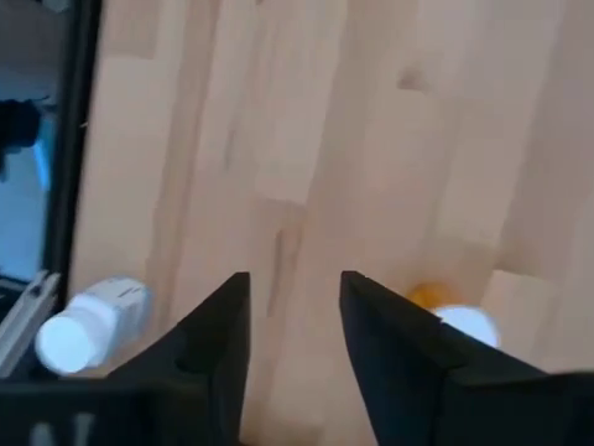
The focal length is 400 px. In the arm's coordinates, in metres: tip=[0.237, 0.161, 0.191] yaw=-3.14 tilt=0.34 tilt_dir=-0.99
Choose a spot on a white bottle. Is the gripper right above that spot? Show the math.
White bottle: at (90, 325)
Where the gripper would land: (332, 226)
Gap right in the image ≈ -0.155 m
Gap up in the image ≈ -0.063 m
Image right, in the arm's axes = (cos(yaw), sin(yaw)) = (cos(-3.14), sin(-3.14)) = (-1.000, -0.002)
Image up, in the arm's axes = (-sin(yaw), cos(yaw)) = (0.002, -1.000)
Move = gap right * image right + gap up * image up = -0.155 * (-1.000, -0.002) + (-0.063) * (0.002, -1.000) = (0.155, 0.063) m
Target = tip + move = (0.237, 0.161) + (0.155, 0.063) = (0.392, 0.224) m
Length of the move = sqrt(0.155^2 + 0.063^2) = 0.167 m
Lined up (within 0.02 m)? 0.167 >= 0.02, so no
